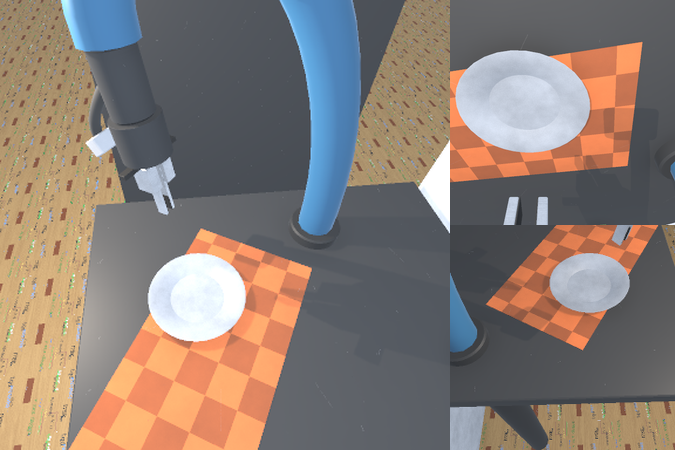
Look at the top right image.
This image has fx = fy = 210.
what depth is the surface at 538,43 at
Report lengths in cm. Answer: 19.9
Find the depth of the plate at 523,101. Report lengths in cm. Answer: 23.9
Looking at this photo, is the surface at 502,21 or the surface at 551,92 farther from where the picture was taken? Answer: surface at 551,92
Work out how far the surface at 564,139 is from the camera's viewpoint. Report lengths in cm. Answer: 27.0
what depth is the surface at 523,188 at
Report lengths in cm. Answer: 38.0
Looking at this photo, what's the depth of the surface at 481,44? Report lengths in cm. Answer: 19.7
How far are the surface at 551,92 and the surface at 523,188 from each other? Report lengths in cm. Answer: 22.6
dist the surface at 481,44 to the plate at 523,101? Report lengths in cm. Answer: 7.4
